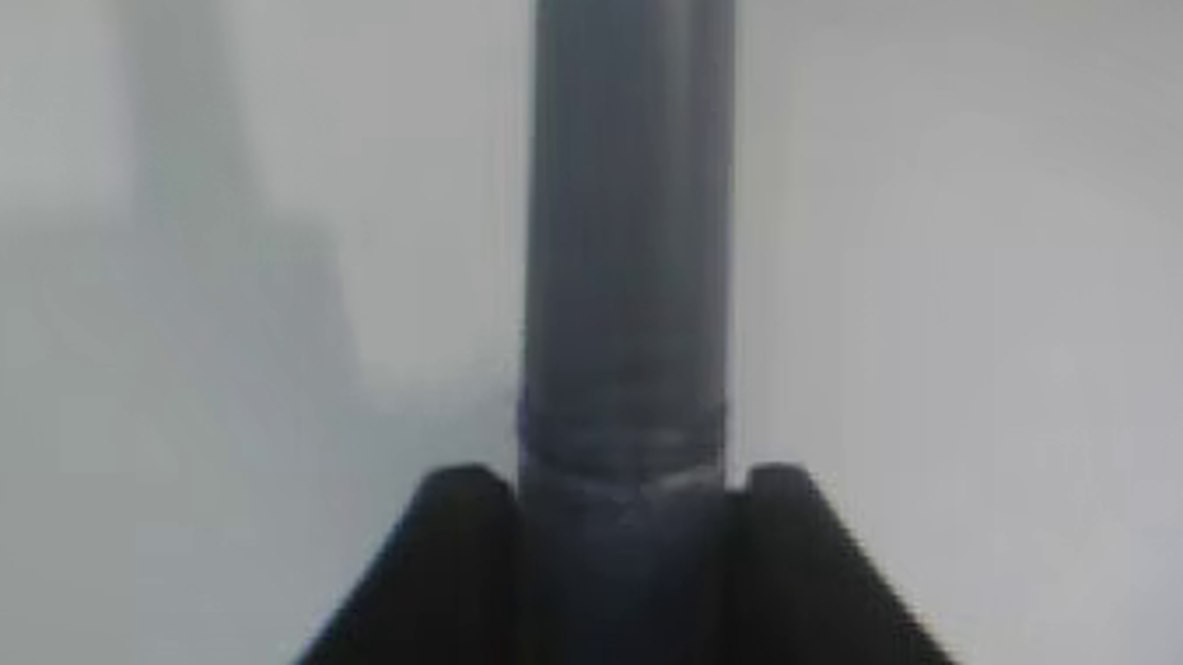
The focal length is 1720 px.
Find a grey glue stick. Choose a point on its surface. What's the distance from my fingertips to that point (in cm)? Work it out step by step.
Where the fingertips would meet: at (617, 589), depth ≈ 12.0 cm
Grey glue stick: at (624, 229), depth ≈ 10.4 cm
Ahead = object depth − fingertip depth = 10.4 − 12.0 = -1.6 cm
Right of the fingertips ≈ 0.0 cm
Down from the fingertips ≈ -2.6 cm
Distance = √(ahead² + right² + down²) = √((-1.6)² + 0.0² + (-2.6)²) = 3.1 cm
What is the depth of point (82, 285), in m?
0.200
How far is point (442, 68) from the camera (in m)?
0.208
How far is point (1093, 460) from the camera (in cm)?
21.0
